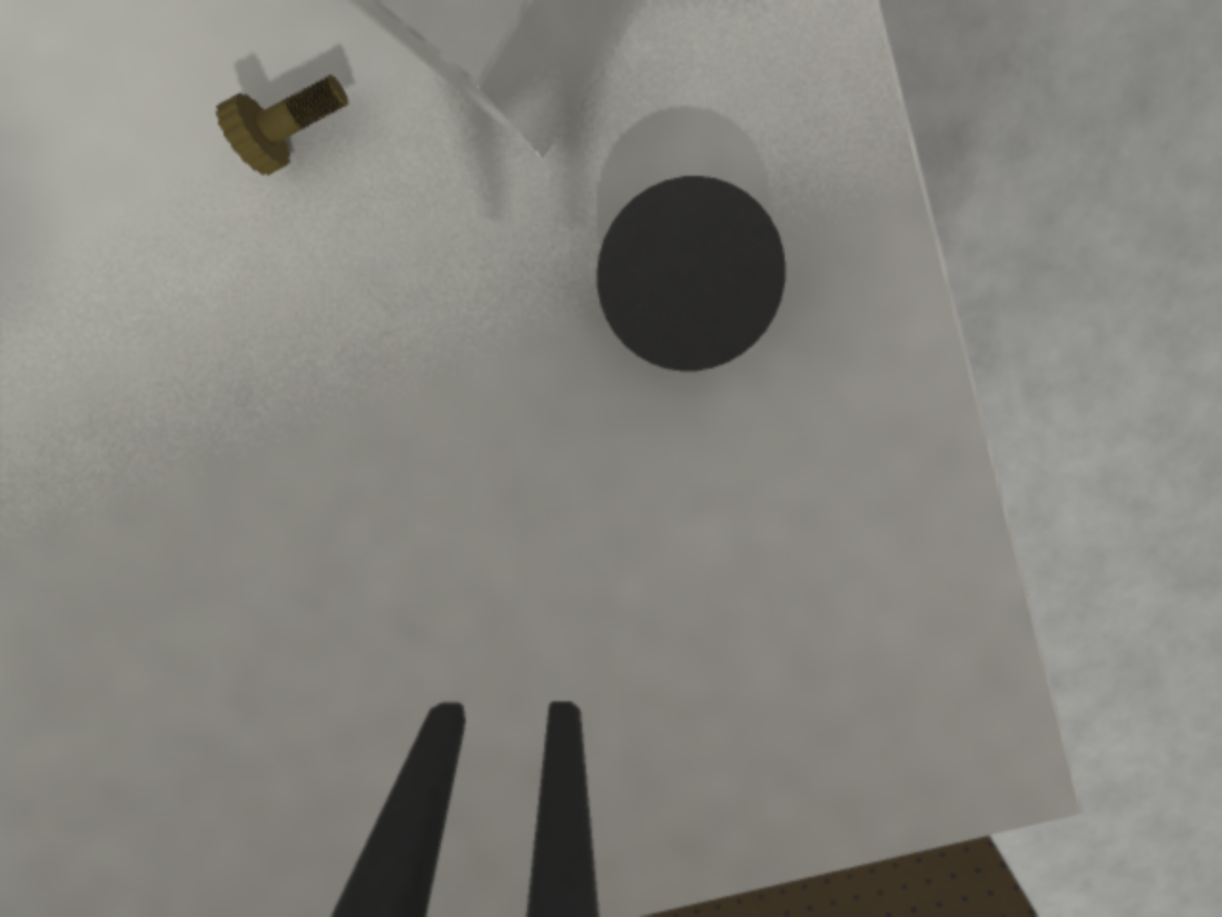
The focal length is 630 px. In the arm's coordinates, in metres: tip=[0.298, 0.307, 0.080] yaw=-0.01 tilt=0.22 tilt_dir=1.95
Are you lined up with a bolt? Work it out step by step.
Bolt: at (275, 123)
Spot straight below the gripper: (579, 507)
Gap right in the picture ≈ -0.077 m
Gap up in the picture ≈ 0.111 m
Picture right, in the arm's axes = (cos(yaw), sin(yaw)) = (cos(-0.01), sin(-0.01)) = (1.000, -0.010)
Picture up, in the arm's axes = (-sin(yaw), cos(yaw)) = (0.010, 1.000)
Move = gap right × picture right + gap up × picture up = -0.077 × (1.000, -0.010) + 0.111 × (0.010, 1.000) = (-0.076, 0.112) m
Goal = tip + move = (0.298, 0.307) + (-0.076, 0.112) = (0.222, 0.419) m
Length of the move = √((-0.076)² + 0.112²) = 0.135 m
Lined up (within 0.02 m)? 0.135 ≥ 0.02, so no
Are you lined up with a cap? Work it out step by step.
Cap: at (692, 274)
Spot straight below the gripper: (579, 507)
Gap right in the picture ≈ 0.033 m
Gap up in the picture ≈ 0.072 m
Picture right, in the arm's axes = (cos(yaw), sin(yaw)) = (cos(-0.01), sin(-0.01)) = (1.000, -0.010)
Picture up, in the arm's axes = (-sin(yaw), cos(yaw)) = (0.010, 1.000)
Move = gap right × picture right + gap up × picture up = 0.033 × (1.000, -0.010) + 0.072 × (0.010, 1.000) = (0.034, 0.072) m
Goal = tip + move = (0.298, 0.307) + (0.034, 0.072) = (0.332, 0.379) m
Length of the move = √(0.034² + 0.072²) = 0.080 m
Lined up (within 0.02 m)? 0.080 ≥ 0.02, so no
